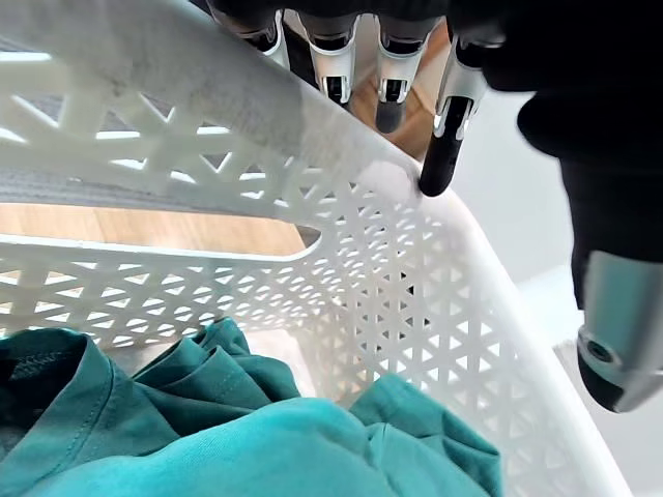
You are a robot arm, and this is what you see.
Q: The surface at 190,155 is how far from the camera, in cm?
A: About 7.4 cm
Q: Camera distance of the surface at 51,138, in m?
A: About 0.058 m
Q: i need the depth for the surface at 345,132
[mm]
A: About 88 mm
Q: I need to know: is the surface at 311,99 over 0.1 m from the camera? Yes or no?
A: No
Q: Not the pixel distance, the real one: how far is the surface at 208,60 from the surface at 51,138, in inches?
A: About 1.3 in
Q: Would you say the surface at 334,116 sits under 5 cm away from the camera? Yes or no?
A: No
